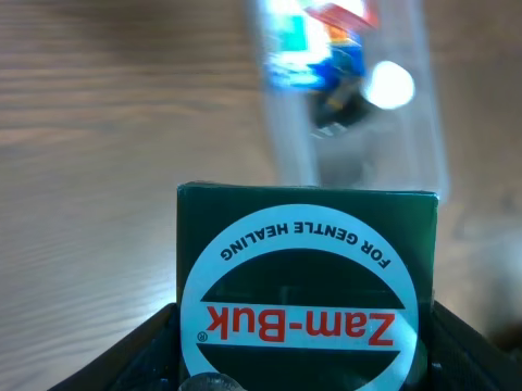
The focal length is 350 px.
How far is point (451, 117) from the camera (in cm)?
43.9
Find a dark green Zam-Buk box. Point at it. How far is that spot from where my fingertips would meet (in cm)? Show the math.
Where the fingertips would meet: at (289, 321), depth: about 9.5 cm
Dark green Zam-Buk box: at (306, 259), depth: about 8.0 cm
Forward = object depth - fingertip depth = 8.0 - 9.5 = -1.5 cm
Right of the fingertips: about 0.4 cm
Down from the fingertips: about -2.0 cm
Total distance = sqrt(forward^2 + right^2 + down^2) = sqrt((-1.5)^2 + 0.4^2 + (-2.0)^2) = 2.5 cm
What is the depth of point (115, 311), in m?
0.31
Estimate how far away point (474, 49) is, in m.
0.45
